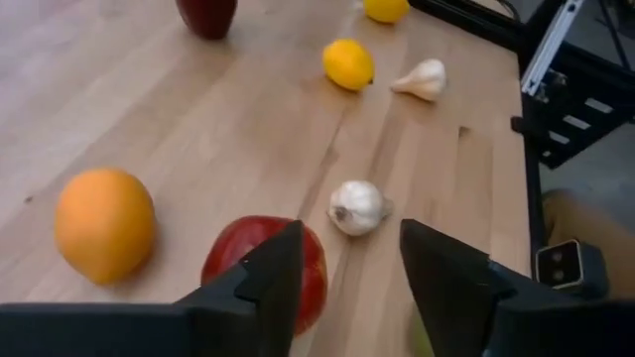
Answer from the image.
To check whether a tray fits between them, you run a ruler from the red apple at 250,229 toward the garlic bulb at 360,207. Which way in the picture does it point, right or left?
right
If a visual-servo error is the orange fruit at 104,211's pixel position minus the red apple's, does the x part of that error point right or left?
left
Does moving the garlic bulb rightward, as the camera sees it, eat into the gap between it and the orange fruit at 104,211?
no
